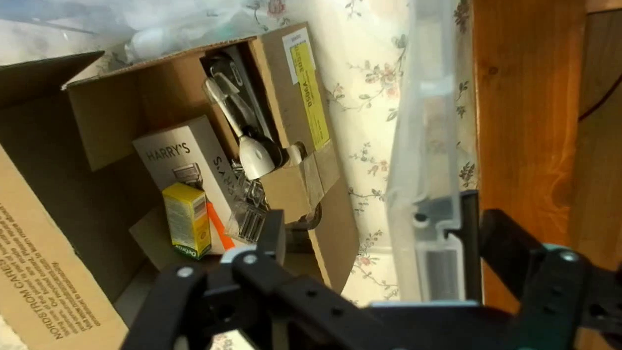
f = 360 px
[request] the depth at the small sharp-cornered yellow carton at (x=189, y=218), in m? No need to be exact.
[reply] approximately 0.43 meters
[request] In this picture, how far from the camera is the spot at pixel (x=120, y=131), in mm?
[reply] approximately 424 millimeters
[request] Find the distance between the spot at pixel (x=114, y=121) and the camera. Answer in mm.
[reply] approximately 415 millimeters
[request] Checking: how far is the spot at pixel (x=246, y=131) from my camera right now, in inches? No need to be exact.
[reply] approximately 14 inches
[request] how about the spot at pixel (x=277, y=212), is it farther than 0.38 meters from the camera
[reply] no
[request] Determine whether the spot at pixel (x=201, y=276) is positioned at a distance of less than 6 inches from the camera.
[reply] yes
